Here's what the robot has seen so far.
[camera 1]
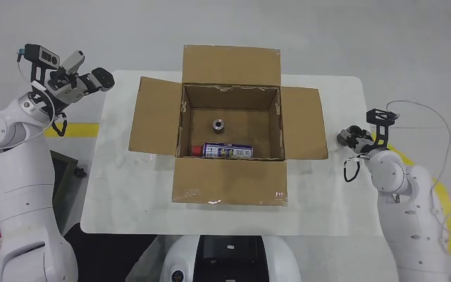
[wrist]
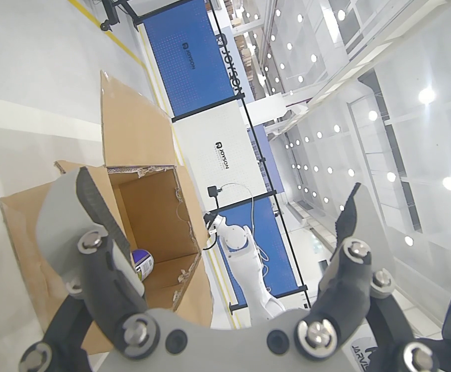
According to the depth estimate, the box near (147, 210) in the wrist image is 2.0ft from the camera.
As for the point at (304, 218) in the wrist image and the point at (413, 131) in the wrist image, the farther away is the point at (304, 218) in the wrist image.
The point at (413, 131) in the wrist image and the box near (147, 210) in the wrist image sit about 17.7ft from each other.
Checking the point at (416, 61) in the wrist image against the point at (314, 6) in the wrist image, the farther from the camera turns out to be the point at (314, 6) in the wrist image.
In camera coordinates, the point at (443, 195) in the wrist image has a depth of 13.4ft.
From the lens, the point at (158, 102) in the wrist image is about 10.7ft away.
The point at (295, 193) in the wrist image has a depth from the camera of 23.9ft.
